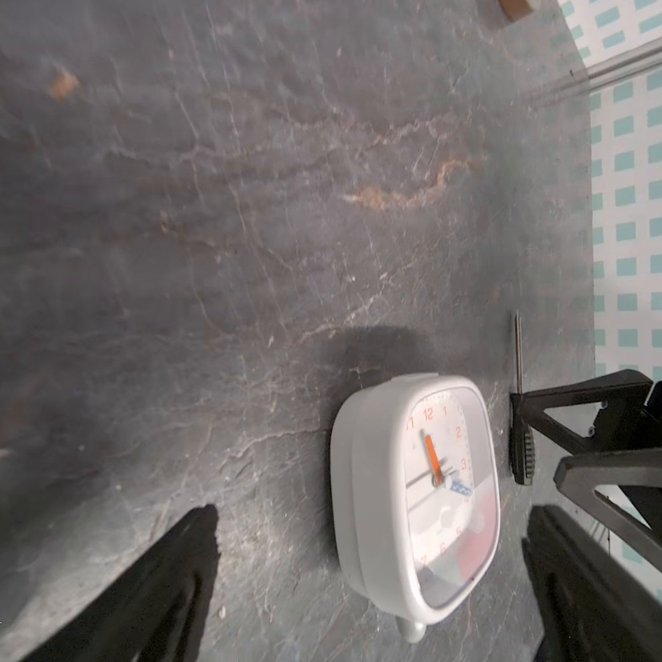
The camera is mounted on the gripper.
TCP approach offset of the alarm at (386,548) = 1.1 inches
